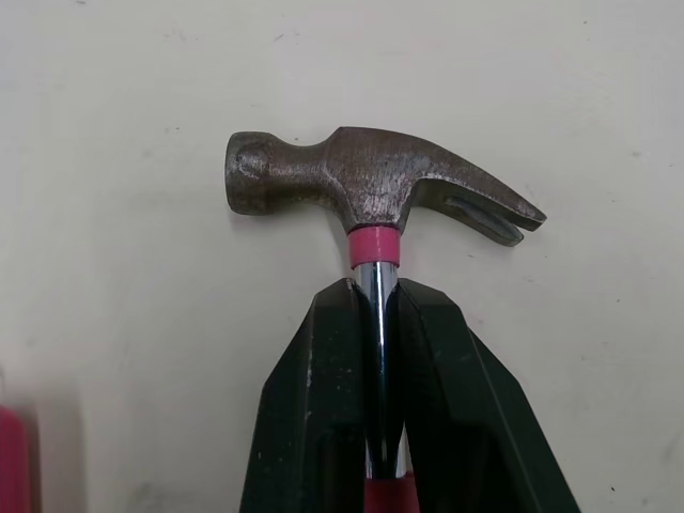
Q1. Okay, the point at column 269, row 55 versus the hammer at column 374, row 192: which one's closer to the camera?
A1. the hammer at column 374, row 192

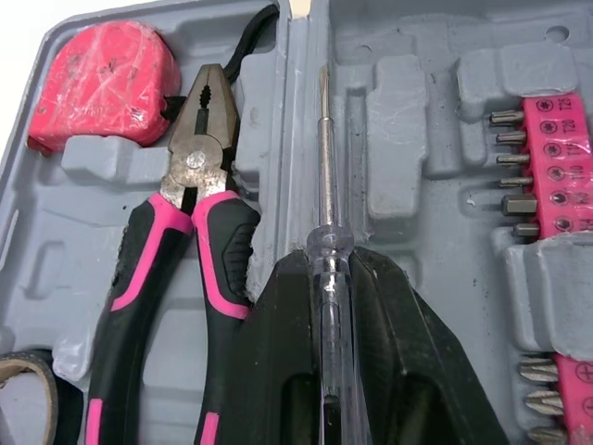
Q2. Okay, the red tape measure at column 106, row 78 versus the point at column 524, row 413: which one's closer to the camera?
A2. the point at column 524, row 413

